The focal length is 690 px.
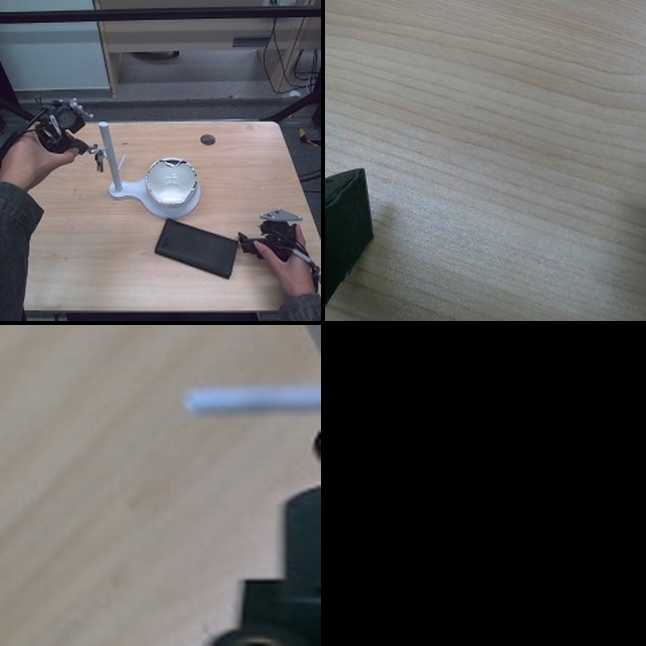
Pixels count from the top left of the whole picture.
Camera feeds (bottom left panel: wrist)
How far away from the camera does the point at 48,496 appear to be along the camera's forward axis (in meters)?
0.416

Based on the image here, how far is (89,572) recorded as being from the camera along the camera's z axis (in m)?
0.395

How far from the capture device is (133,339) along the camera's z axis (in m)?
0.415

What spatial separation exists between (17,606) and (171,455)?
0.124 metres

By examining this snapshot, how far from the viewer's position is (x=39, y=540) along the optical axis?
41.2cm

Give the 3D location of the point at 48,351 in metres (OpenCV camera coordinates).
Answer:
(-0.065, -0.081, 0.438)

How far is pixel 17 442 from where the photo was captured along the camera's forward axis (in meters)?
0.433

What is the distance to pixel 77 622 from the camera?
1.283 feet

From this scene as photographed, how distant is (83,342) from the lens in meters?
0.429

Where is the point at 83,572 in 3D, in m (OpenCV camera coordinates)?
(-0.041, 0.049, 0.396)

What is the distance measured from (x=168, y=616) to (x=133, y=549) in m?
0.042

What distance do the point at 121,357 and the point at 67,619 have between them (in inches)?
6.06

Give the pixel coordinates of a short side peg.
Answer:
(253, 398)

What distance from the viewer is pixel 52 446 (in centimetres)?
42.2
